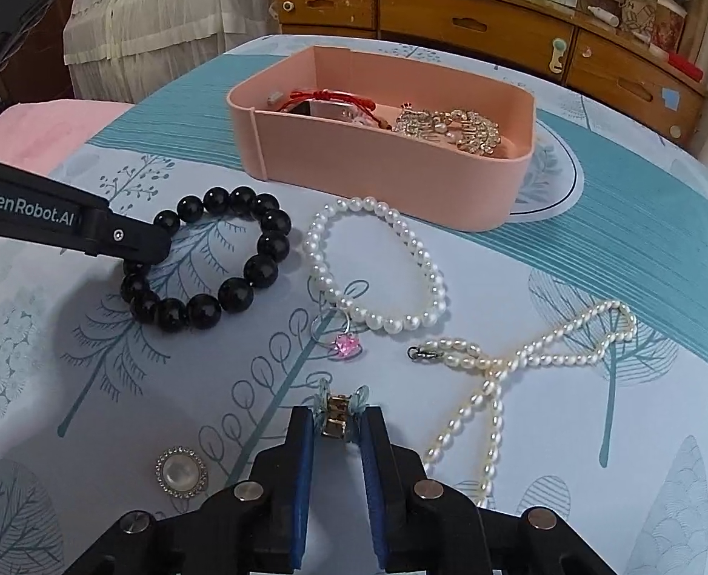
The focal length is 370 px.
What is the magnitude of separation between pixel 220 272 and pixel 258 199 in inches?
1.71

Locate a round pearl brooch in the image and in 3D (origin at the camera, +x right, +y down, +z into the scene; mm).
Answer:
[180, 473], at (-64, 67, 113)

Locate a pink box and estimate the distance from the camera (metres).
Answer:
(378, 179), 0.185 metres

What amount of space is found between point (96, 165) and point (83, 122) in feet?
2.102

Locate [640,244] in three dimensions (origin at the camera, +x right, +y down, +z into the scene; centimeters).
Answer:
(19.0, -3.5, 19.2)

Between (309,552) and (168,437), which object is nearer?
(309,552)

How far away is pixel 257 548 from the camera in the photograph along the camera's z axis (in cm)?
6.2

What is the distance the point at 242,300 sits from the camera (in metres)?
0.151

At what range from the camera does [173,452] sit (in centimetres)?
11.8

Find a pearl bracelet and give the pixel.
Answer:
[318,252]

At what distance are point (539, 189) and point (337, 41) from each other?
1.199 ft

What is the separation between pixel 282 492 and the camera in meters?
0.075

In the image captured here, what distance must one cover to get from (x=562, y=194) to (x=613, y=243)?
0.158 ft

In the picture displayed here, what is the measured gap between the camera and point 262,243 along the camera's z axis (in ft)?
0.547

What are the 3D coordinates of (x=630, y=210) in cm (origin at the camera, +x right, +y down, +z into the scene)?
(20.3, -6.3, 21.4)

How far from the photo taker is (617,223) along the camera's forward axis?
0.665 ft

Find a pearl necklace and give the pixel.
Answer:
[561, 337]

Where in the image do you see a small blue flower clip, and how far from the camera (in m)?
(335,414), 0.124 m

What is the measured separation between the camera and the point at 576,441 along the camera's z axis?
120mm

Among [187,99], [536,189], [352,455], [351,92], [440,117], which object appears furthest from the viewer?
[187,99]

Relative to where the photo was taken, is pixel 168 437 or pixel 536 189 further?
pixel 536 189

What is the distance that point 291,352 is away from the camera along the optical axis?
145 mm

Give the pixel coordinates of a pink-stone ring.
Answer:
[347, 345]
